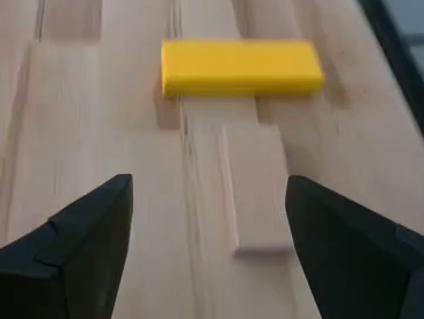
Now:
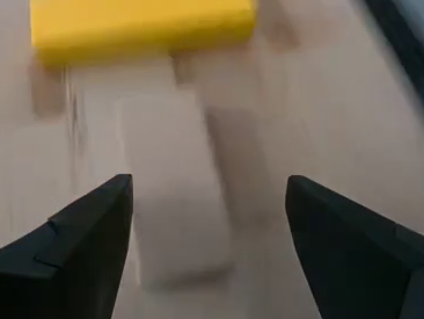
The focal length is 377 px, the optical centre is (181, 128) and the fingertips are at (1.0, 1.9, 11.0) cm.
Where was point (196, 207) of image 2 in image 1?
[273, 208]
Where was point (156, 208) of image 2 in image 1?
[246, 205]
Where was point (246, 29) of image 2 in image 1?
[312, 89]
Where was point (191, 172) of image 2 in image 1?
[272, 184]
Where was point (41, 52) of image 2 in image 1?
[168, 84]
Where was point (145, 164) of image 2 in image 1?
[239, 175]
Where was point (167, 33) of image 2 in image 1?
[256, 84]
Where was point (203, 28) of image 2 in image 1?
[281, 84]
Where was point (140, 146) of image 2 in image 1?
[237, 163]
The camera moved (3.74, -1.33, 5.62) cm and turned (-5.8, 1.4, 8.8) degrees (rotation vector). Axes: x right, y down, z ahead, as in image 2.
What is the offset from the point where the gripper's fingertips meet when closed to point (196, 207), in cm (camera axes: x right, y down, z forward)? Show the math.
In image 1: (273, 208)
Lens distortion: small
Without the rotation = (273, 208) rotated by (5.8, -1.4, -8.8) degrees = (270, 155)
Disparity in x = 270 - 196 = 74 px
Pixels from centre = 270 - 181 = 89 px
Depth = (focal length · move right - pixels from centre · move ahead) / disparity = (377 · 3.74 - 89 · 5.62) / 74 = (1409.98 - 500.18) / 74 = 909.8 / 74 = 12.3 cm
Right of the camera = (x - centre x) · depth / focal length = (196 - 181) · 12.3 / 377 = 0.5 cm
Down from the camera = (y - centre y) · depth / focal length = (207 - 128) · 12.3 / 377 = 2.6 cm
From the fingertips = (right, down, depth) - fingertips = (0.5, 2.6, 12.3) - (1.0, 1.9, 11.0) = (-0.5, 0.7, 1.3) cm
Between the fingers? maybe
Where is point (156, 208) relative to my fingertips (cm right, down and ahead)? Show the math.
In image 1: (246, 205)
Lens distortion: small
Without the rotation = (246, 205) rotated by (5.8, -1.4, -8.8) degrees = (244, 156)
Disparity in x = 244 - 156 = 88 px
Pixels from centre = 244 - 181 = 63 px
Depth = (focal length · move right - pixels from centre · move ahead) / disparity = (377 · 3.74 - 63 · 5.62) / 88 = (1409.98 - 354.06) / 88 = 1055.92 / 88 = 12.0 cm
Right of the camera = (x - centre x) · depth / focal length = (156 - 181) · 12.0 / 377 = -0.8 cm
Down from the camera = (y - centre y) · depth / focal length = (208 - 128) · 12.0 / 377 = 2.5 cm
From the fingertips = (right, down, depth) - fingertips = (-0.8, 2.5, 12.0) - (1.0, 1.9, 11.0) = (-1.8, 0.6, 1.0) cm
Between the fingers? maybe
